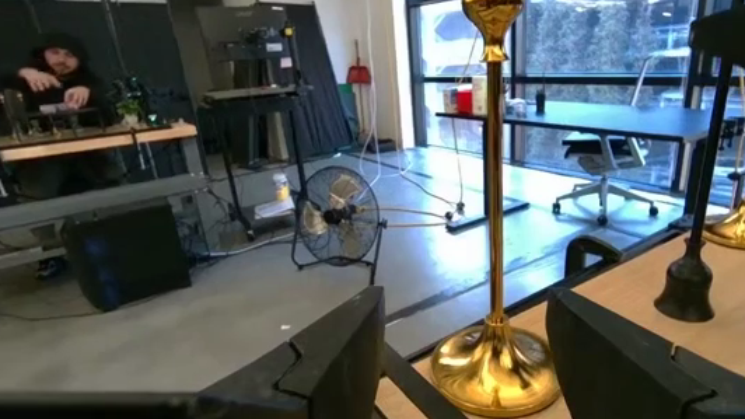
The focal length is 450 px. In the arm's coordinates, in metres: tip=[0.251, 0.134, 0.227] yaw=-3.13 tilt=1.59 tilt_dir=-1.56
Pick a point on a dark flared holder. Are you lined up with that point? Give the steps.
Dark flared holder: at (685, 304)
Where the gripper would land if it went straight down: below the picture
Gap right in the picture ≈ 0.144 m
Gap up in the picture ≈ 0.141 m
Picture right, in the arm's axes = (cos(yaw), sin(yaw)) = (cos(-3.13), sin(-3.13)) = (-1.000, -0.012)
Picture up, in the arm's axes = (-sin(yaw), cos(yaw)) = (0.012, -1.000)
Move = gap right × picture right + gap up × picture up = 0.144 × (-1.000, -0.012) + 0.141 × (0.012, -1.000) = (-0.142, -0.143) m
New position = tip + move = (0.251, 0.134) + (-0.142, -0.143) = (0.109, -0.009) m
Length of the move = √((-0.142)² + (-0.143)²) = 0.202 m
Lined up (within 0.02 m)? 0.202 ≥ 0.02, so no
